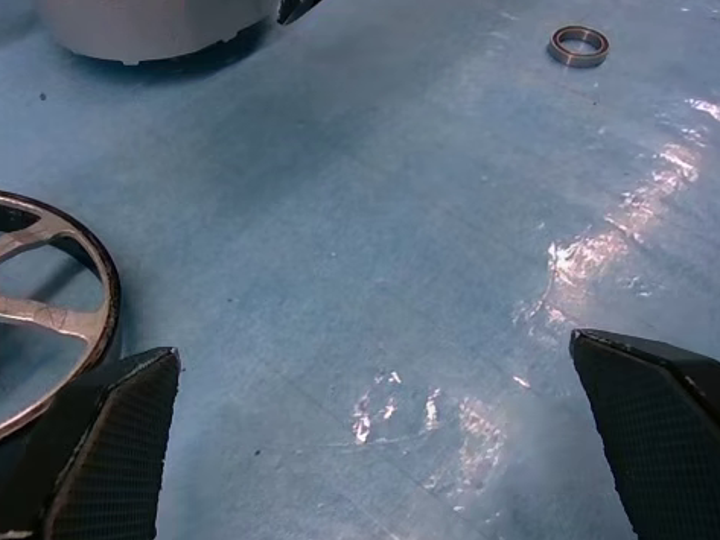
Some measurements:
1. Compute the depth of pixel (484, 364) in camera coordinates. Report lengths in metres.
Around 0.147 metres
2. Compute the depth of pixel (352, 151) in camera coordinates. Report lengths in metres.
Around 0.190 metres
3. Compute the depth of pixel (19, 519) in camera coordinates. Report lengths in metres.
Around 0.058 metres
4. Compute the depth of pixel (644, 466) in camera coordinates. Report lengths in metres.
Around 0.084 metres
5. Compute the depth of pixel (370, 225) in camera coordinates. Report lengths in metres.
Around 0.171 metres
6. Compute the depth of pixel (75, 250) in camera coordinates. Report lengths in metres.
Around 0.153 metres
